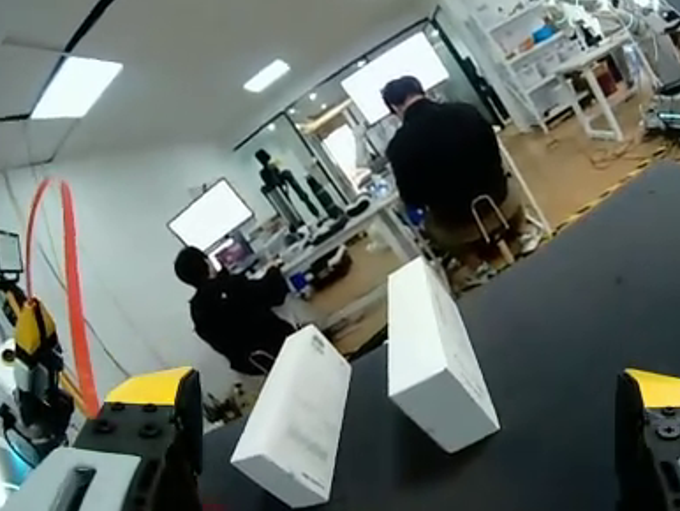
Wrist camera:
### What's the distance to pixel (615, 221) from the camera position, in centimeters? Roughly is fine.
45 cm

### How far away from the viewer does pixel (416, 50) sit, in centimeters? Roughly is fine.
199 cm

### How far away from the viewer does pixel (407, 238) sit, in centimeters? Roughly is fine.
216 cm

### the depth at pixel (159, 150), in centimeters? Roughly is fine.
424 cm

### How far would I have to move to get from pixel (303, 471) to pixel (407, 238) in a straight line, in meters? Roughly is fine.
1.86 m

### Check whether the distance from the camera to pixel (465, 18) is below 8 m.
Yes

